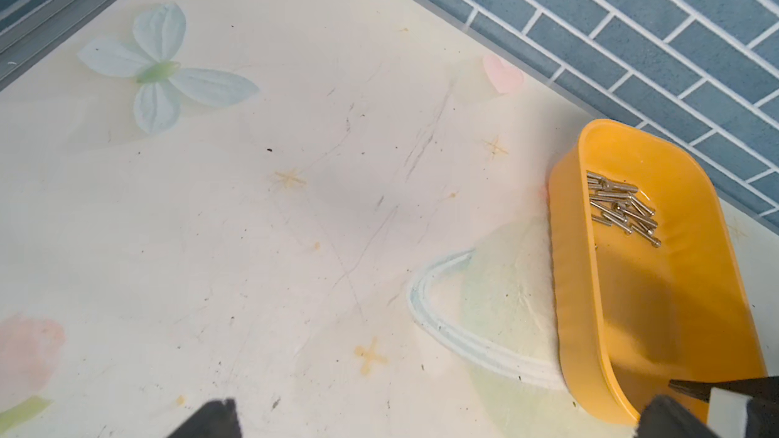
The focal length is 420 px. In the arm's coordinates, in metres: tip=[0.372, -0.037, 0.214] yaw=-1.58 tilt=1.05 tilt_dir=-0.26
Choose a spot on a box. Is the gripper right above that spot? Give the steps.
Box: pixel (570, 283)
Where the gripper would land: (299, 419)
Gap right in the picture ~ 0.194 m
Gap up in the picture ~ 0.090 m
Picture right, in the arm's axes = (cos(yaw), sin(yaw)) = (cos(-1.58), sin(-1.58)) = (-0.009, -1.000)
Picture up, in the arm's axes = (-sin(yaw), cos(yaw)) = (1.000, -0.009)
Move = gap right * picture right + gap up * picture up = 0.194 * (-0.009, -1.000) + 0.090 * (1.000, -0.009) = (0.088, -0.195) m
Target = tip + move = (0.372, -0.037) + (0.088, -0.195) = (0.460, -0.232) m
Length of the move = sqrt(0.088**2 + (-0.195)**2) = 0.214 m
Lined up (within 0.02 m)? 0.214 >= 0.02, so no
